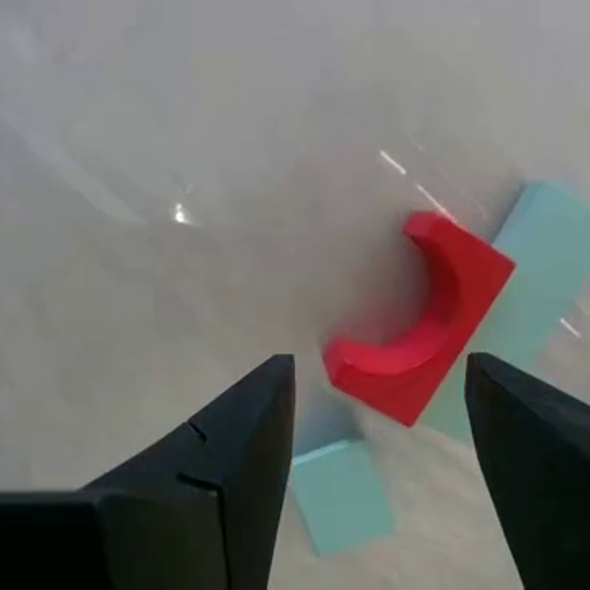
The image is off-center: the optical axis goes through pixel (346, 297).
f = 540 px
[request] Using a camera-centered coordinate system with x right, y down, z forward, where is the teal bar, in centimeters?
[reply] [7.1, -1.7, 18.6]
